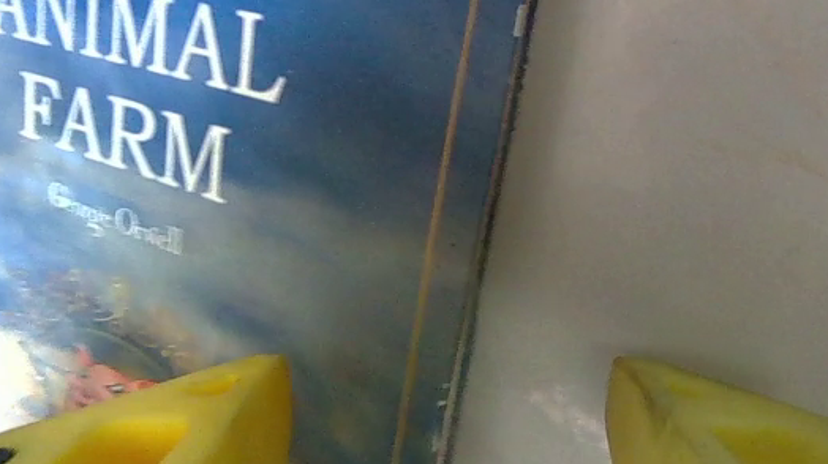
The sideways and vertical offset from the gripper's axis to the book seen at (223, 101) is 3.7 centimeters left and 3.6 centimeters up.
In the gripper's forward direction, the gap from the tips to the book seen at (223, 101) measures 2.5 centimeters.
